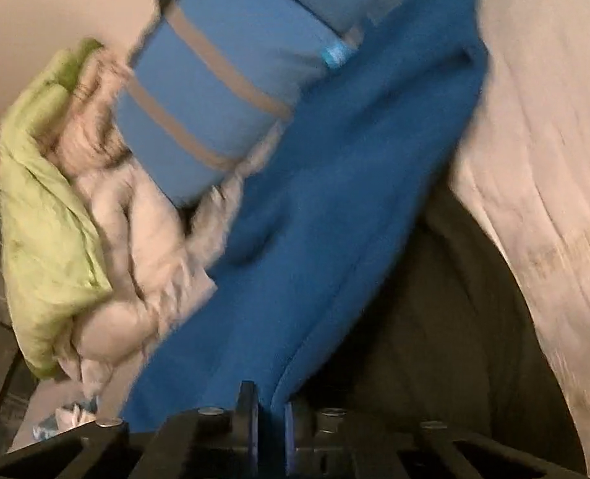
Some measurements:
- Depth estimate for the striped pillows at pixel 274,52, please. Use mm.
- about 776 mm
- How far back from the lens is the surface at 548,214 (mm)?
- about 221 mm
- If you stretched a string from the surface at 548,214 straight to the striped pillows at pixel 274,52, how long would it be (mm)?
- about 661 mm
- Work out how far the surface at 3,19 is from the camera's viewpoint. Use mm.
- about 1238 mm
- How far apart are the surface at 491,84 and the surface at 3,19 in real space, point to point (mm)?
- about 1613 mm
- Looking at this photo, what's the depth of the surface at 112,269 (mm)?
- about 972 mm
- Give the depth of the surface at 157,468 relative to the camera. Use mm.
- about 68 mm
